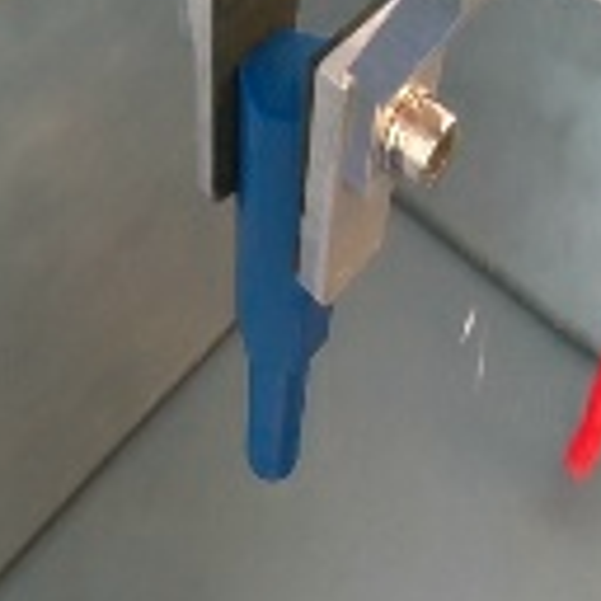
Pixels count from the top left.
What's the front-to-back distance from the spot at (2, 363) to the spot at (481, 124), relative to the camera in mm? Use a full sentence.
How much farther the spot at (481, 124) is than the spot at (2, 363) from the camera: 147 millimetres.
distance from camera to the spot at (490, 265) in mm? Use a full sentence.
The distance between the lens and the spot at (490, 265) is 542 millimetres.
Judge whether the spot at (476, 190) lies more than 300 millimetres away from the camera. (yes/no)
yes
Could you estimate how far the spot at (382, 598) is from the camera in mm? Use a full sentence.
The z-distance from the camera to the spot at (382, 598) is 418 millimetres.
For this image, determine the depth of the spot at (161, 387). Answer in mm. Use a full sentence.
The scene depth at the spot at (161, 387) is 464 millimetres.
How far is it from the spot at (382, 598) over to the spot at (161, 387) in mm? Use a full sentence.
The direct distance between the spot at (382, 598) and the spot at (161, 387) works out to 167 millimetres.
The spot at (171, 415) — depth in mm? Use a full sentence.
The spot at (171, 415) is at a depth of 467 millimetres.
